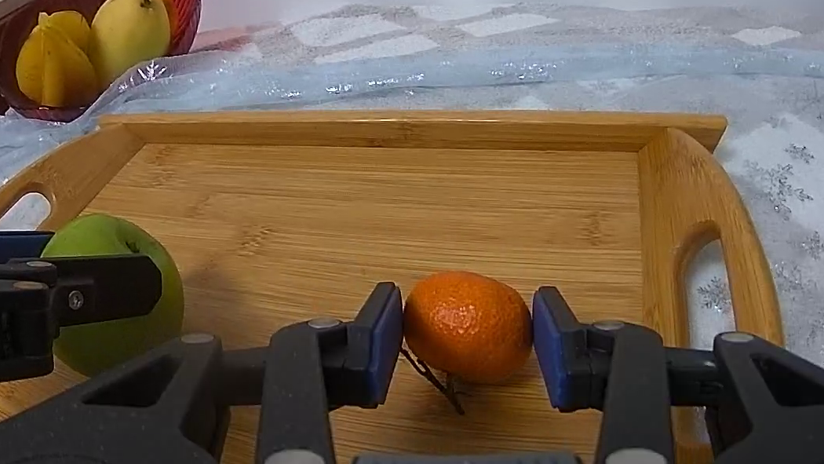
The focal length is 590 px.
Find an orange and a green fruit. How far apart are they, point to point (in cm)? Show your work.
Orange: pixel (468, 326), depth ≈ 13.3 cm
Green fruit: pixel (92, 348), depth ≈ 15.0 cm
Difference across the image ≈ 12.0 cm
Depth difference = 15.0 − 13.3 = 1.7 cm
Total distance = √(difference across the image² + depth difference²) = √(12.0² + 1.7²) = 12.1 cm
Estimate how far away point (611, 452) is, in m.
0.061
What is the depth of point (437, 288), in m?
0.142
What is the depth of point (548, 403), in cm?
16.9
